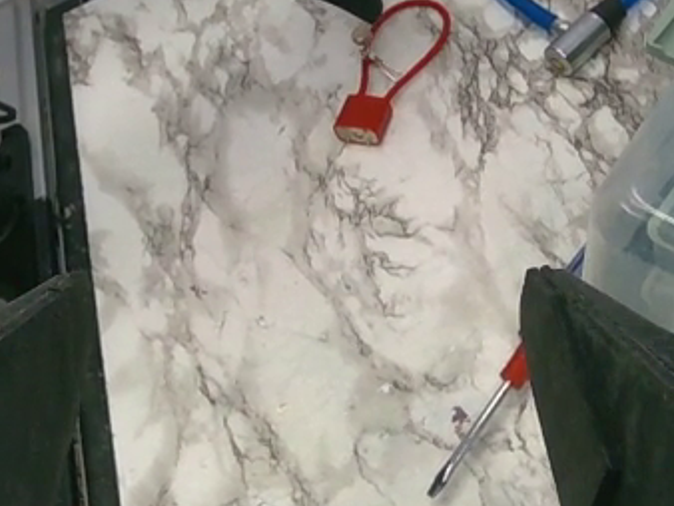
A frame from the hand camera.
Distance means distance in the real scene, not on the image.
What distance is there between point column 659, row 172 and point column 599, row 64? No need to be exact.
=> Around 12 inches, point to point.
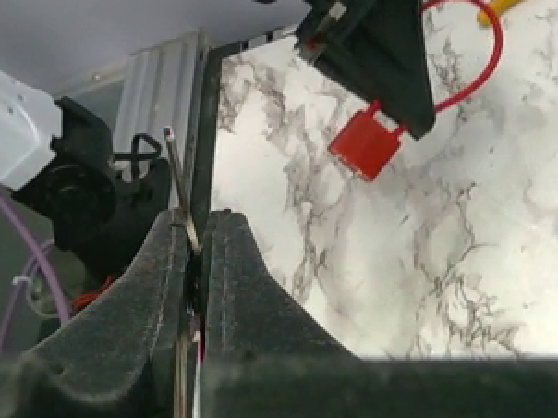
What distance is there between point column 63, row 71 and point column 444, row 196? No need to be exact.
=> Around 20 inches, point to point.
